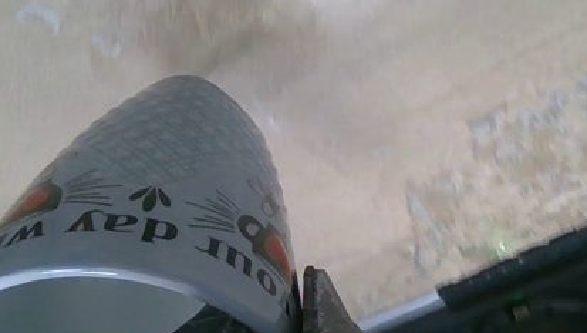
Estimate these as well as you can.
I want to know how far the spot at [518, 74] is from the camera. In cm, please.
approx. 21.5 centimeters

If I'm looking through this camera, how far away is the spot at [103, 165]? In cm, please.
approx. 11.7 centimeters

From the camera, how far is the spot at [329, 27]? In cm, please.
approx. 20.6 centimeters

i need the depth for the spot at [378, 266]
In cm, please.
approx. 29.1 centimeters

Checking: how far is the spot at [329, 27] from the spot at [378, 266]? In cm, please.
approx. 13.1 centimeters

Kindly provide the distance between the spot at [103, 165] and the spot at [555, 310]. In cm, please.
approx. 23.4 centimeters

